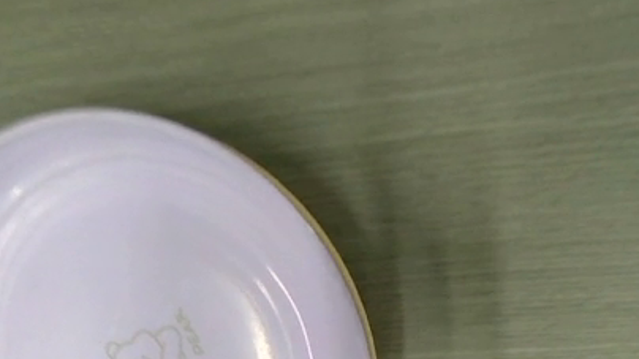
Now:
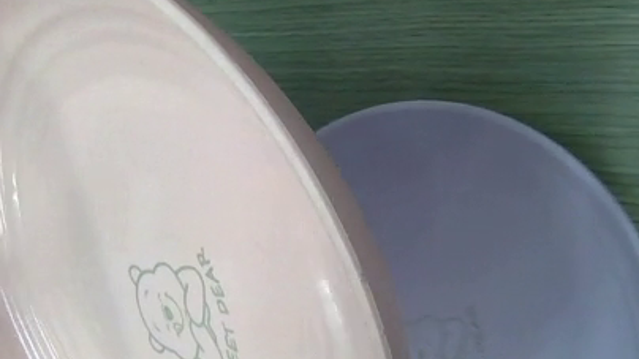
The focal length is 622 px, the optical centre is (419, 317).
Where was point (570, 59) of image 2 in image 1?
[217, 49]
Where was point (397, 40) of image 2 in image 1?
[38, 53]
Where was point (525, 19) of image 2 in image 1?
[164, 15]
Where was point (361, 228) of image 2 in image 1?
moved
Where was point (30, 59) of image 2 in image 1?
out of view
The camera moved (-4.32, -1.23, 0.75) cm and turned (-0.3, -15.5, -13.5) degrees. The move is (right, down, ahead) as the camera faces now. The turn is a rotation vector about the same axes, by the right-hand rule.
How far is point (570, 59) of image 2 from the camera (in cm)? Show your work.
Same point in image 1: (217, 49)
Lens distortion: small
Corrected for the turn = (217, 49) rotated by (0.3, 15.5, 13.5) degrees = (455, 36)
Parallax in x = 455 - 570 = -115 px
Pixels from centre = 455 - 419 = 36 px
Depth = (focal length × move right - pixels from centre × move ahead) / parallax = (622 × (-4.32) - 36 × 0.75) / (-115) = (-2687.04 - 27) / (-115) = -2714.04 / (-115) = 23.6 cm
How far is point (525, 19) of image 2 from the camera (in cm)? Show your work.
Same point in image 1: (164, 15)
Lens distortion: small
Corrected for the turn = (164, 15) rotated by (0.3, 15.5, 13.5) degrees = (415, -2)
Parallax in x = 415 - 525 = -110 px
Pixels from centre = 415 - 419 = -4 px
Depth = (focal length × move right - pixels from centre × move ahead) / parallax = (622 × (-4.32) - (-4) × 0.75) / (-110) = (-2687.04 - (-3)) / (-110) = -2684.04 / (-110) = 24.4 cm
